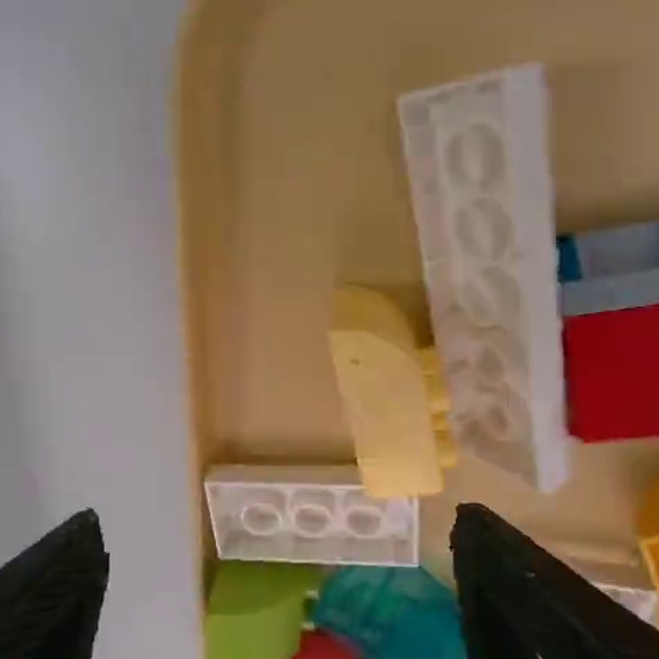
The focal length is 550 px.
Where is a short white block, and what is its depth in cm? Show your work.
Location: (309, 514)
Edge pixels: (209, 515), (418, 515)
Size in pixels = 418 - 209 = 209 px
True size ≈ 6.6 cm
Distance from the camera = focal length · true size / size in pixels = 550 · 6.6 / 209 = 17.4 cm
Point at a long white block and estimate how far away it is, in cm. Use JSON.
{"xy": [491, 277], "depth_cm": 12.8}
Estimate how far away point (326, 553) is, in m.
0.173
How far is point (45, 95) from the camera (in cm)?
14.3
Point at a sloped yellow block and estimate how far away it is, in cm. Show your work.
Location: (386, 418)
Edge pixels: (369, 288), (413, 498)
Size in pixels = √((413 - 369)² + (498 - 288)²) = 215 px
True size ≈ 5.6 cm
Distance from the camera = focal length · true size / size in pixels = 550 · 5.6 / 215 = 14.3 cm
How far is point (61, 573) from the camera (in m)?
0.076
